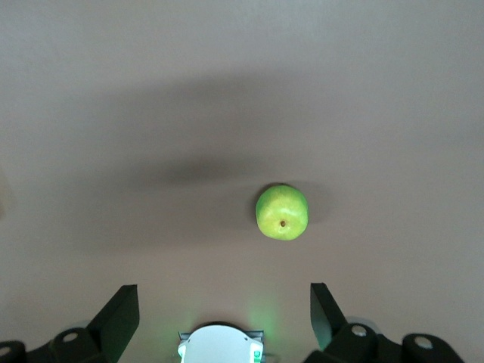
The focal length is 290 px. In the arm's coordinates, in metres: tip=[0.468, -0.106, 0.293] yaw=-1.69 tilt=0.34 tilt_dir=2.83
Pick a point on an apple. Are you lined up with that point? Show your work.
Apple: pixel (281, 207)
Going straight down, the gripper lands at: (247, 134)
Gap right in the picture ≈ 0.051 m
Gap up in the picture ≈ -0.093 m
Picture right, in the arm's axes = (cos(yaw), sin(yaw)) = (cos(-1.69), sin(-1.69)) = (-0.119, -0.993)
Picture up, in the arm's axes = (-sin(yaw), cos(yaw)) = (0.993, -0.119)
Move = gap right * picture right + gap up * picture up = 0.051 * (-0.119, -0.993) + (-0.093) * (0.993, -0.119) = (-0.098, -0.040) m
New position = tip + move = (0.468, -0.106) + (-0.098, -0.040) = (0.370, -0.146) m
Distance to move = sqrt((-0.098)^2 + (-0.040)^2) = 0.106 m
Lined up (within 0.02 m)? 0.106 >= 0.02, so no
